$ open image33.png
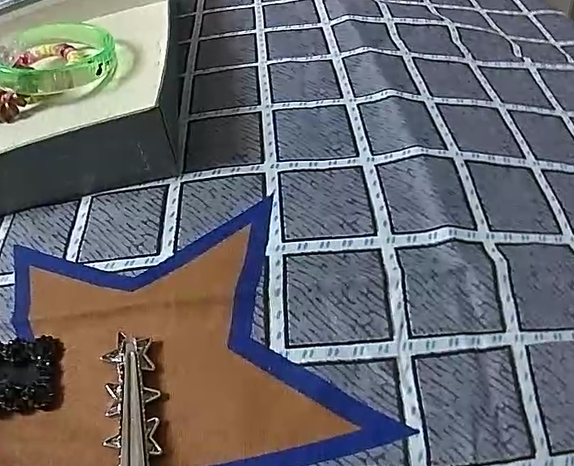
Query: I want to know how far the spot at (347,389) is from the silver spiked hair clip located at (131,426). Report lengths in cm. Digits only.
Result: 6.4
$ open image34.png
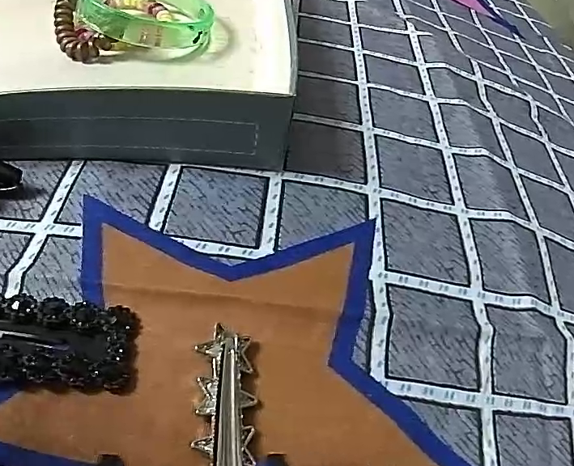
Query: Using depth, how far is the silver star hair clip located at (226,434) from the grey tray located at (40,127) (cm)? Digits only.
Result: 13.4
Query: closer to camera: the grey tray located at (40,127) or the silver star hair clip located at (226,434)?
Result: silver star hair clip
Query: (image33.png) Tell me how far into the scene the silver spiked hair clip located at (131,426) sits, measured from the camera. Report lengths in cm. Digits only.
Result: 12.9
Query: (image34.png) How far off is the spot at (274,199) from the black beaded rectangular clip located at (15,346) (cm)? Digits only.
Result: 10.5
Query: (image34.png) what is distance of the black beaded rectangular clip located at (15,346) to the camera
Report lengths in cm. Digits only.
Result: 12.6
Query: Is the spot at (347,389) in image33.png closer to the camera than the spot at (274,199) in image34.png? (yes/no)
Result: Yes.
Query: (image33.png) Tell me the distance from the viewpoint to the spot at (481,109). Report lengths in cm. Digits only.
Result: 22.9
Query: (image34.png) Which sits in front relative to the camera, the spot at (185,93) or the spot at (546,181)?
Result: spot at (185,93)
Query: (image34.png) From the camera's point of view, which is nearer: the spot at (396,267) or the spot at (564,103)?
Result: spot at (396,267)
